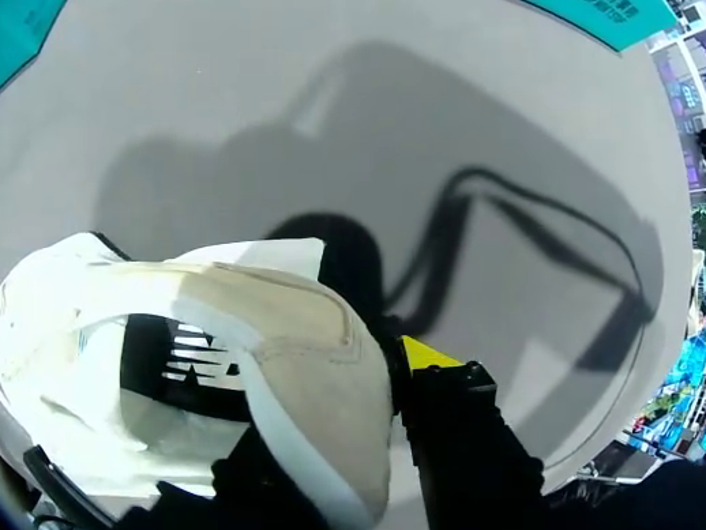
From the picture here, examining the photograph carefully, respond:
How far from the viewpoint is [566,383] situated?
0.20 meters

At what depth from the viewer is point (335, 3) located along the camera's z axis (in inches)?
5.73

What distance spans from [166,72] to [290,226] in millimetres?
144

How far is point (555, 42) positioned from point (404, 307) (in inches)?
12.13

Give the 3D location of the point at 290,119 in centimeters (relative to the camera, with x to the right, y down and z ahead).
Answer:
(-3.8, -8.4, 15.1)

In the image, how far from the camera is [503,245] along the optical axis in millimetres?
178

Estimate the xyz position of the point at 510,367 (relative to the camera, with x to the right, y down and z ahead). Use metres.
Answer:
(0.118, 0.082, 0.188)

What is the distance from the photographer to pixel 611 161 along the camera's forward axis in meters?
0.20

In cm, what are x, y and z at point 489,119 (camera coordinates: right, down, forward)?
(9.7, -10.3, 17.0)

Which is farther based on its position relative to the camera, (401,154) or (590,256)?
(590,256)

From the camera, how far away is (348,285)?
0.16 m

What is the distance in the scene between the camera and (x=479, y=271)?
177 millimetres

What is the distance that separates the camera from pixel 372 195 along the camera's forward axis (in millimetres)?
162

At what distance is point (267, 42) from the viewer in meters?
0.14

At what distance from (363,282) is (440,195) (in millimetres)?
71

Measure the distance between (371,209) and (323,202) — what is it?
0.090 ft

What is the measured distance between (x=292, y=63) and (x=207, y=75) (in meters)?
0.06

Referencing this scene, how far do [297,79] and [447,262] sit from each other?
148 millimetres

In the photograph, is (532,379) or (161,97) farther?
(532,379)

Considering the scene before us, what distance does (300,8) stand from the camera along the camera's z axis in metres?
0.14

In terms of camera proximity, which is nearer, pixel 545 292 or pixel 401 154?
pixel 401 154
